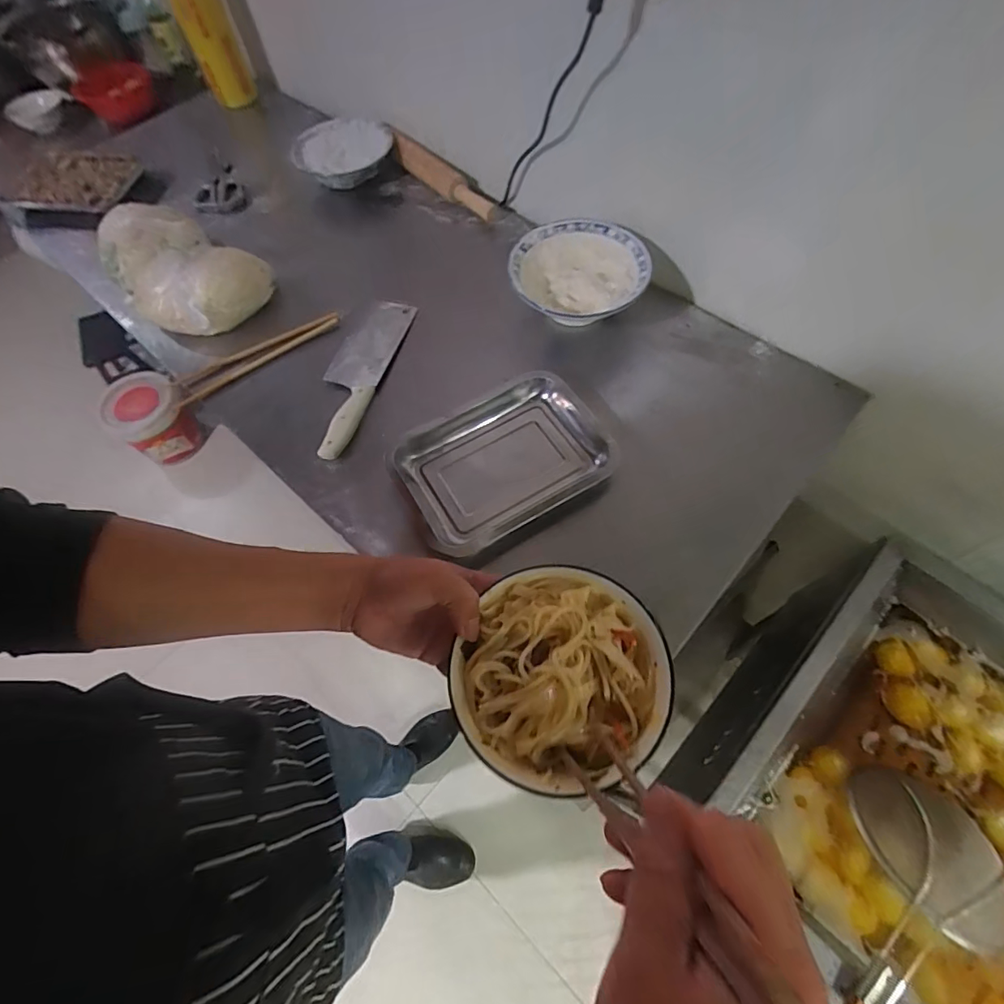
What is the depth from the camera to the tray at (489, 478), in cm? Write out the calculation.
Edges: (419, 515), (596, 419)
Physical size across the line of sight: about 25.4 cm
Size in pixels = sqrt((596 - 419)^2 + (515 - 419)^2) = 201 px
Focal length: about 500 px
Depth = focal length * physical size / size in pixels = 500 * 25.4 / 201 = 63.2 cm
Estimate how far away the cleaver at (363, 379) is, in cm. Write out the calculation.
Edges: (400, 303), (319, 458)
Physical size across the line of sight: about 24.6 cm
Size in pixels = sqrt((400 - 319)^2 + (458 - 303)^2) = 175 px
Depth = focal length * physical size / size in pixels = 500 * 24.6 / 175 = 70.3 cm
